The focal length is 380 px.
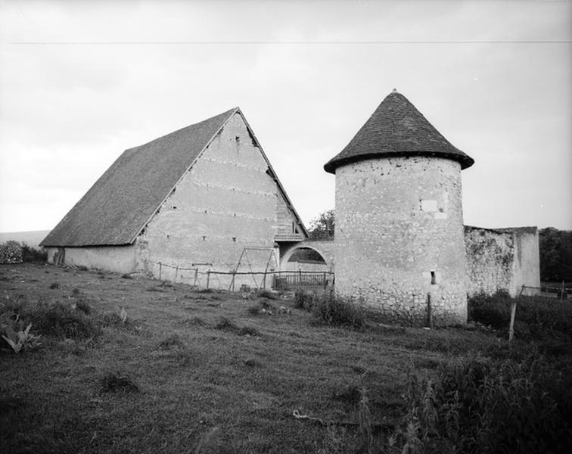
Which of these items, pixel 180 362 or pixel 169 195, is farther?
pixel 169 195

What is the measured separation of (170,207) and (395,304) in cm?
1309

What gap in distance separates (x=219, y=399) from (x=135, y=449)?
1.38 meters

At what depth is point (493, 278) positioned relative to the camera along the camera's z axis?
54.3ft

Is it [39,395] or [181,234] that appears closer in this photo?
[39,395]

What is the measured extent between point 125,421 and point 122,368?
1.64 meters

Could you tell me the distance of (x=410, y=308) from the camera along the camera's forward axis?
1136 centimetres

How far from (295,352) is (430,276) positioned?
5861 mm

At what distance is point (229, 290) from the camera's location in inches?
741

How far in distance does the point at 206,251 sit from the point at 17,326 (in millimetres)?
14713

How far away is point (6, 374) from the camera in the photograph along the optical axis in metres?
5.12

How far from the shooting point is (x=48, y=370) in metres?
5.40

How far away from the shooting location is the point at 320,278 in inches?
1052

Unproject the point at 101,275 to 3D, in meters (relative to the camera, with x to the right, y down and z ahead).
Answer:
(-8.80, 2.32, 18.06)

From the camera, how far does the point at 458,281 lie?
1191 centimetres

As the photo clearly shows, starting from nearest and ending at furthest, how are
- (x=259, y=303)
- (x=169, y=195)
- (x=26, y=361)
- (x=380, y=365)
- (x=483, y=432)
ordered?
(x=483, y=432) → (x=26, y=361) → (x=380, y=365) → (x=259, y=303) → (x=169, y=195)

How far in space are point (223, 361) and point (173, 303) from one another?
586cm

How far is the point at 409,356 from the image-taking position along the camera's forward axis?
7.56 metres

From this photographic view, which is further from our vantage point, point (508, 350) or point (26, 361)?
point (508, 350)

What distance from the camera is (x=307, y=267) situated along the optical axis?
33938 millimetres

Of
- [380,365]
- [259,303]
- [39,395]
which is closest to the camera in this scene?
[39,395]

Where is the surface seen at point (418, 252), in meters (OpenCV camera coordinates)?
(4.00, 0.76, 11.43)

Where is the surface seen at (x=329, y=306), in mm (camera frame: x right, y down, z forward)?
(1192, 2187, 10398)
